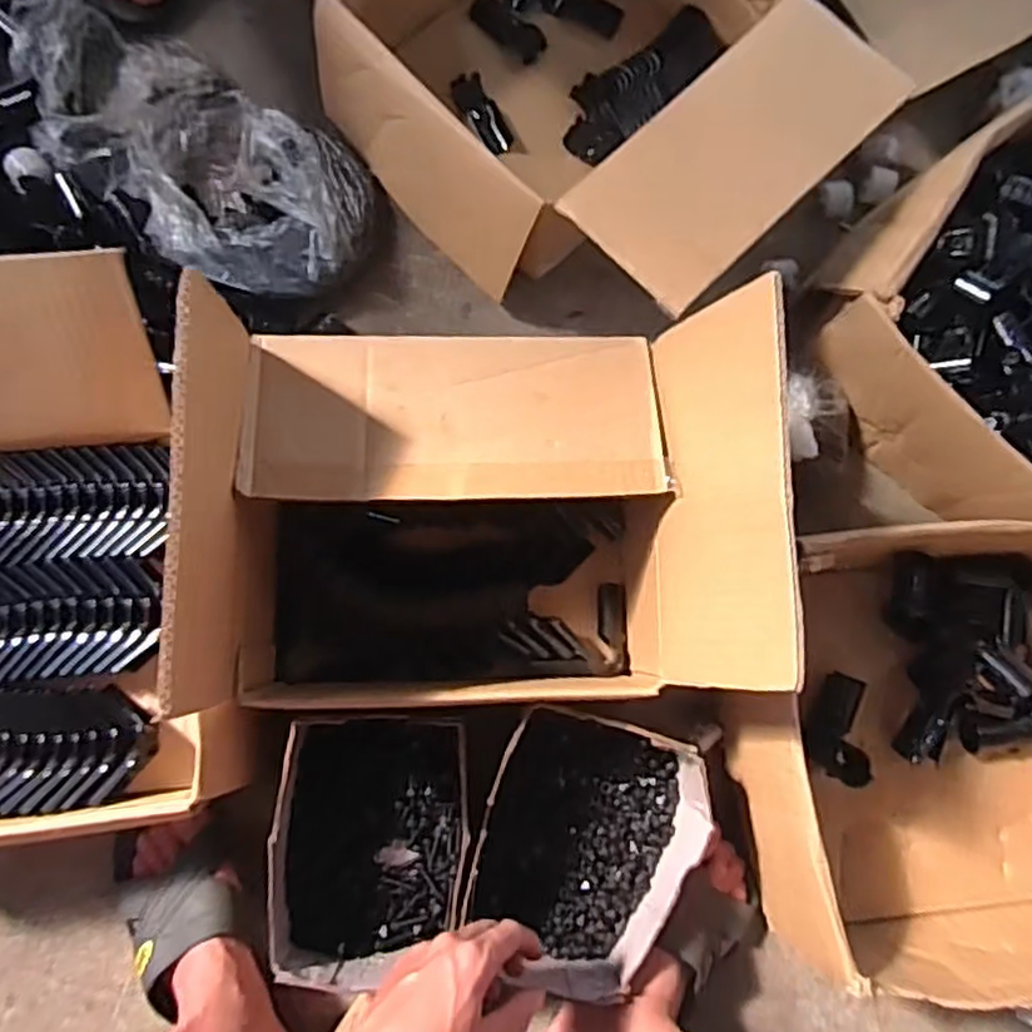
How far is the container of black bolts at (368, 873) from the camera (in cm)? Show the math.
Edges: (364, 717), (364, 992)
True size ~ 22.6 cm
Size in the image = 992 - 717 = 275 px
Focal length ~ 790 px
Depth = focal length * true size / size in the image = 790 * 22.6 / 275 = 64.9 cm
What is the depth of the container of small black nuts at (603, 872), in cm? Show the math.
Edges: (631, 723), (543, 990)
True size ~ 22.7 cm
Size in the image = sqrt((631 - 543)**2 + (990 - 723)**2) = 281 px
Depth = focal length * true size / size in the image = 790 * 22.7 / 281 = 63.8 cm
